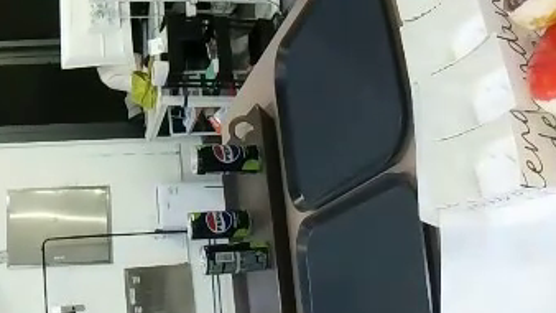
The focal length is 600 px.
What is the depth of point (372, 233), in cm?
64.6
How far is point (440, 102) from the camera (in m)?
0.436
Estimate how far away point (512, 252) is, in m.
0.394
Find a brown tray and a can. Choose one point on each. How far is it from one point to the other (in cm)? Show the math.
Brown tray: at (257, 191), depth ≈ 105.6 cm
Can: at (224, 224), depth ≈ 109.1 cm
Offset across the image ≈ 8.1 cm
Depth offset = 109.1 - 105.6 = 3.5 cm
Straight-line distance = √(offset across the image² + depth offset²) = √(8.1² + 3.5²) = 8.8 cm
